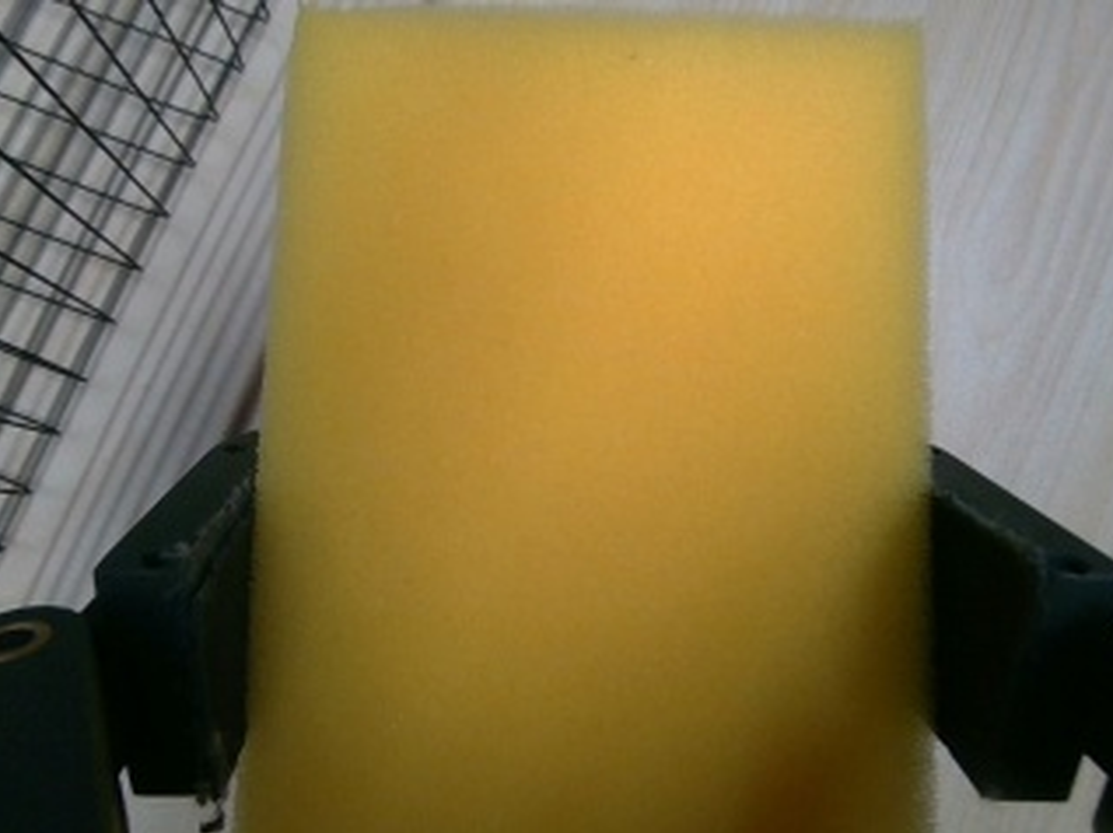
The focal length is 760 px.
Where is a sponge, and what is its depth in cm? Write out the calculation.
Position in the image: (600, 421)
Edge pixels: (264, 427), (925, 427)
Size in pixels = 925 − 264 = 661 px
Physical size ≈ 6.7 cm
Depth = focal length × physical size / size in pixels = 760 × 6.7 / 661 = 7.7 cm
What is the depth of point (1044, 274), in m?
0.17
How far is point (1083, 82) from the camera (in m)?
0.18
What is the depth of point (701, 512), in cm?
7.4
